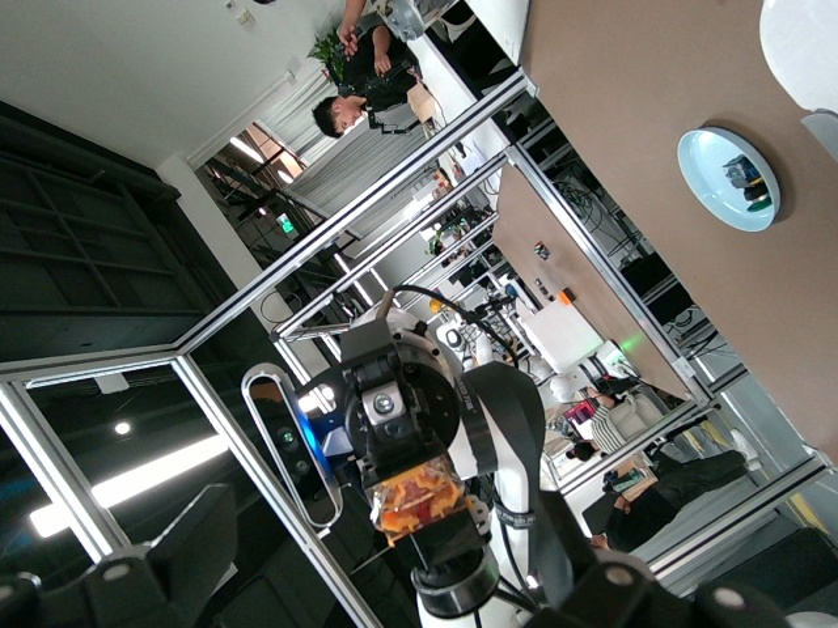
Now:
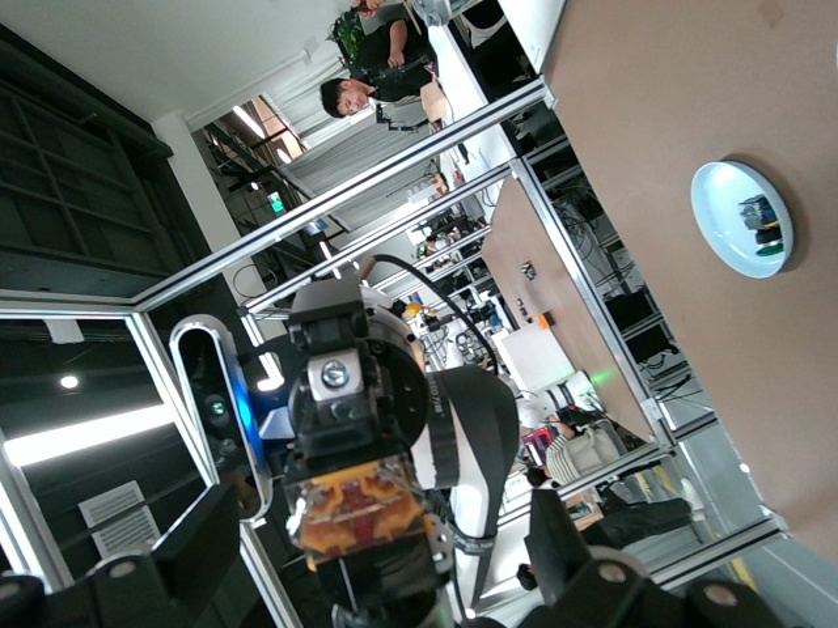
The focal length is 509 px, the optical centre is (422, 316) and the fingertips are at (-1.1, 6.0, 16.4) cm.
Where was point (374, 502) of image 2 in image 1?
[427, 492]
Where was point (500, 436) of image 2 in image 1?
[528, 422]
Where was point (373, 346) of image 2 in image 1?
[406, 368]
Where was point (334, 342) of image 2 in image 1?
[378, 378]
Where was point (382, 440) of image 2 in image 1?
[426, 447]
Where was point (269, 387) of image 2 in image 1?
[323, 411]
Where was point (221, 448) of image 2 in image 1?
[296, 469]
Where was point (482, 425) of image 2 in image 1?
[510, 415]
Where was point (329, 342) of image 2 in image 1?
[374, 379]
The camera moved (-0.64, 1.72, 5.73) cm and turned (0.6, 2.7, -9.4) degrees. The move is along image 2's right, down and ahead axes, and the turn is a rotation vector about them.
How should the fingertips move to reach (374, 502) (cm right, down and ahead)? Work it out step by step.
In image 1: (427, 492)
Lens distortion: small
Without the rotation = (427, 492) rotated by (-0.6, -2.7, 9.4) degrees = (374, 495)
Disparity in y = 495 - 502 = -7 px, too small to triangulate
Depth ~ 13.4 cm
Right of the camera = (x - centre x) * depth / focal length = (374 - 422) * 13.4 / 509 = -1.3 cm
Down from the camera = (y - centre y) * depth / focal length = (502 - 316) * 13.4 / 509 = 4.9 cm
Offset = (right, down, depth) - fingertips = (-1.3, 4.9, 13.4) - (-1.1, 6.0, 16.4) = (-0.2, -1.1, -3.0) cm
Between the fingers? maybe
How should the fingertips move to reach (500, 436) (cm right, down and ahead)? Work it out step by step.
In image 1: (528, 422)
Lens distortion: small, but the parallax is too slight for a reliable depth
Depth ~ 41.8 cm
Right of the camera = (x - centre x) * depth / focal length = (500 - 422) * 41.8 / 509 = 6.4 cm
Down from the camera = (y - centre y) * depth / focal length = (436 - 316) * 41.8 / 509 = 9.9 cm
Offset = (right, down, depth) - fingertips = (6.4, 9.9, 41.8) - (-1.1, 6.0, 16.4) = (7.5, 3.9, 25.4) cm
Between the fingers? no
